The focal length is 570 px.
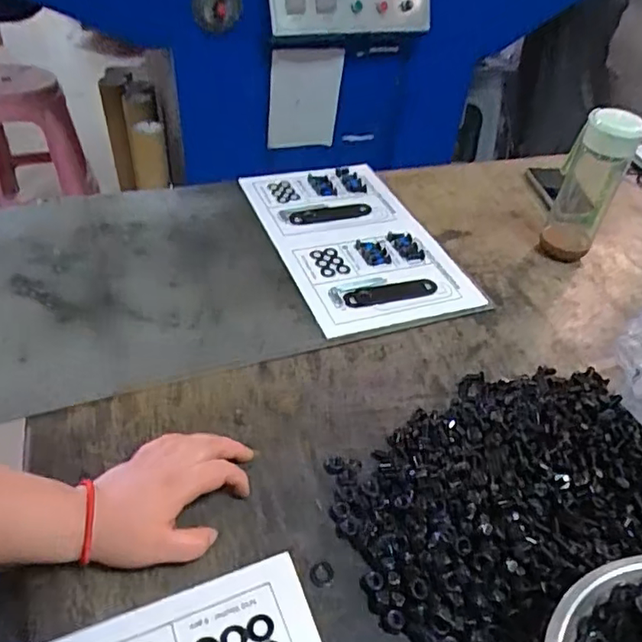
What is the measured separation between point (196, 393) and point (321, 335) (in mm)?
164

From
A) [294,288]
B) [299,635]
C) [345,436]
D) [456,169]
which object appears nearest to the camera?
[299,635]

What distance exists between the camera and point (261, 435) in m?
0.557

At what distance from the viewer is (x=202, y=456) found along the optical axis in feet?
1.563

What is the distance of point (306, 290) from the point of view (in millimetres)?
719

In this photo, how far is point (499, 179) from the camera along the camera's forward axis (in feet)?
3.302

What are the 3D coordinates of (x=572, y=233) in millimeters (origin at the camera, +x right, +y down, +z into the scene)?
(378, -131, 846)

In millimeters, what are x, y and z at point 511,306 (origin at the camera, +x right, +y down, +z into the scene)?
(250, -19, 736)

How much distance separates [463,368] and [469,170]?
19.69 inches

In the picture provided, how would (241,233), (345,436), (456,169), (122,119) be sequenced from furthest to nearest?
(122,119), (456,169), (241,233), (345,436)

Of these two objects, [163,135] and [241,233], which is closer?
[241,233]

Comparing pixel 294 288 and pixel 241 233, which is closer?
pixel 294 288

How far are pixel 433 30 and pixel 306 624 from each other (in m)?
1.700

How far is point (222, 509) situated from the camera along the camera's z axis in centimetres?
49.4

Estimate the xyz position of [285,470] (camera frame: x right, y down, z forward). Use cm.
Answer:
(-3.3, 14.0, 52.4)

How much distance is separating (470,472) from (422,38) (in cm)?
154.8

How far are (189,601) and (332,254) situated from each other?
0.479 meters

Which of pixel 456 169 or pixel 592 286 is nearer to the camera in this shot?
pixel 592 286

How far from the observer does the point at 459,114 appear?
2.201 meters

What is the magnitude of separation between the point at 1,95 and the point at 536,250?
1772 millimetres

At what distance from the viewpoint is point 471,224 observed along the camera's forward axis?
88.5 cm

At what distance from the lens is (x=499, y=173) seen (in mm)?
1008

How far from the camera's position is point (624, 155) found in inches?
28.44
